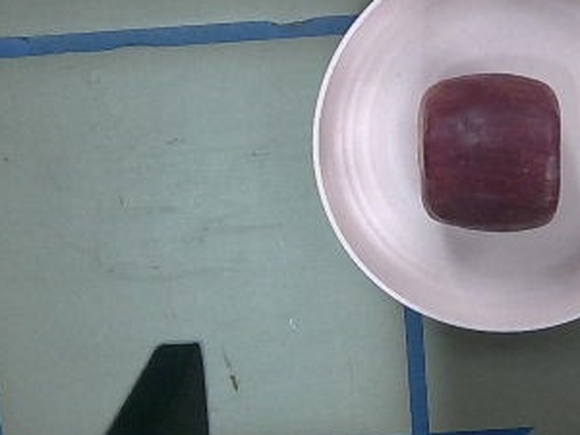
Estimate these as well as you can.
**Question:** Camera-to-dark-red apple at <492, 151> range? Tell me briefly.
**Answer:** 386 mm.

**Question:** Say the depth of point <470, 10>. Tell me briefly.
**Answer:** About 437 mm from the camera.

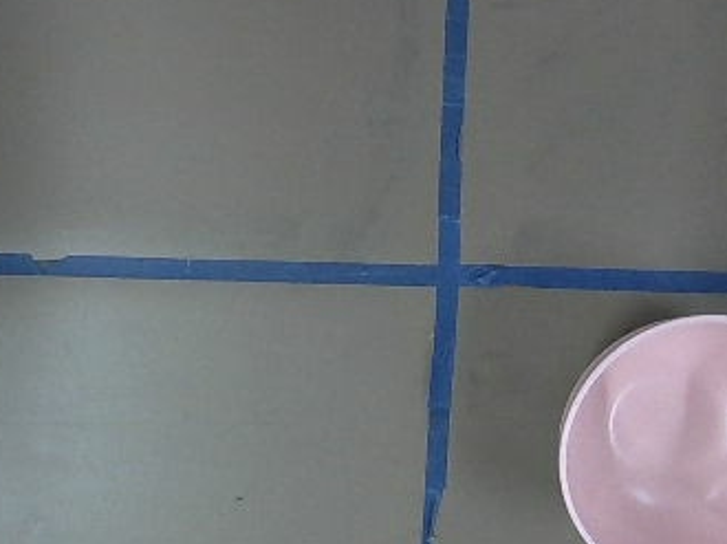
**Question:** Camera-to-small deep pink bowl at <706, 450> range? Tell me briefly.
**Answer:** 476 mm.

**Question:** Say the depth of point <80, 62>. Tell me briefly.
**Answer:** About 447 mm from the camera.

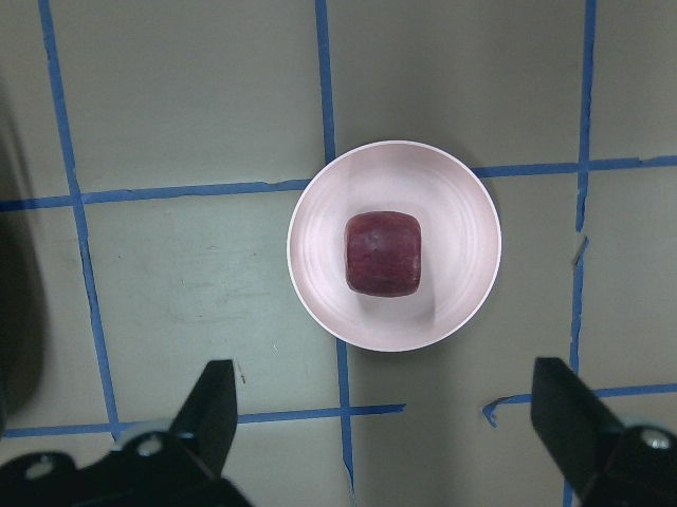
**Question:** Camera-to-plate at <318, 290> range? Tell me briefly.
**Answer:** 472 mm.

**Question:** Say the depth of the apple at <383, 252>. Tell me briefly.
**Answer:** About 398 mm from the camera.

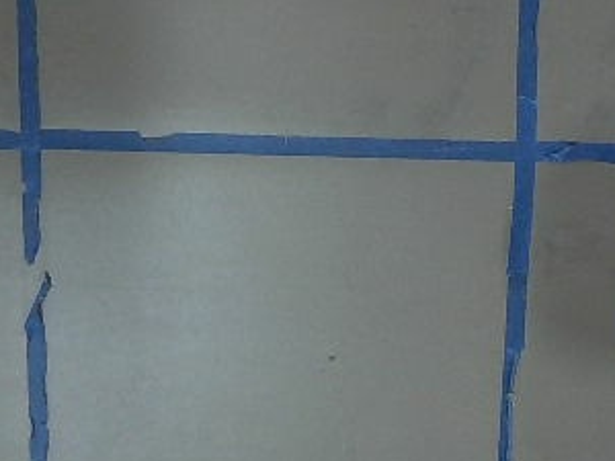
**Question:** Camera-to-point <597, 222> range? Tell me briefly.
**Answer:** 458 mm.

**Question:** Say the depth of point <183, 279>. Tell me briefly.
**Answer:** About 486 mm from the camera.

